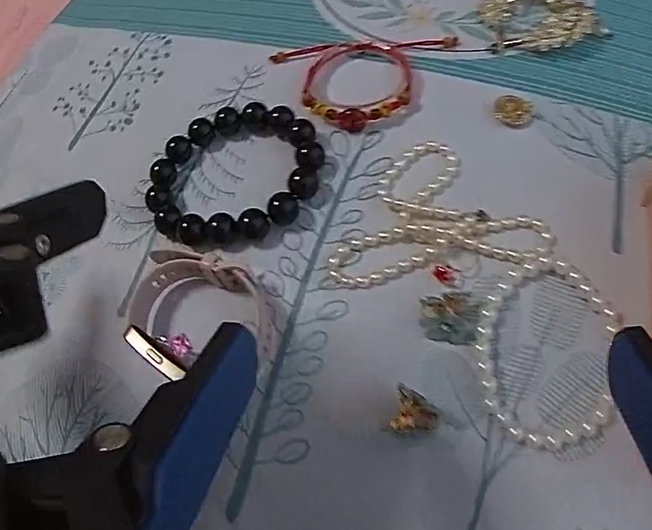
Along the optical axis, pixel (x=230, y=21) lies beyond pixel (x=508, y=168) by 88 mm.
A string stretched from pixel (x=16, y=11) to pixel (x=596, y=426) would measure 925 mm.
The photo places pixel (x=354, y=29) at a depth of 293 mm.
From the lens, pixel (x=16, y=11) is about 659 mm away.
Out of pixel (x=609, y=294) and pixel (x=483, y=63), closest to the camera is pixel (x=609, y=294).
